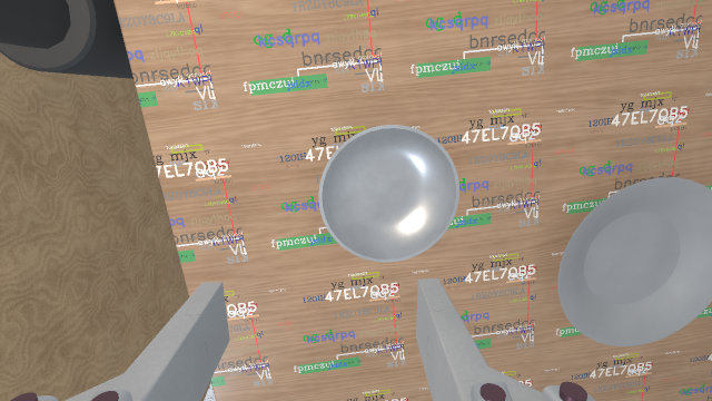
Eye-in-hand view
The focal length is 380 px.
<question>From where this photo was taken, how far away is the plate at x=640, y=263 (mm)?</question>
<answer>420 mm.</answer>
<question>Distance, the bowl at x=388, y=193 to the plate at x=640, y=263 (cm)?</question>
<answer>About 29.9 cm.</answer>
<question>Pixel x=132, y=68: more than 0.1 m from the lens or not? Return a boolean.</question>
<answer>true</answer>
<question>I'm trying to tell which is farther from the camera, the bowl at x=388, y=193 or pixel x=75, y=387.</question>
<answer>Pixel x=75, y=387 sits farther back.</answer>
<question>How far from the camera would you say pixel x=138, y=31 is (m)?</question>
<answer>Roughly 0.322 m.</answer>
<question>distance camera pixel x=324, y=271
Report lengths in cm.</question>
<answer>Estimated at 39.6 cm.</answer>
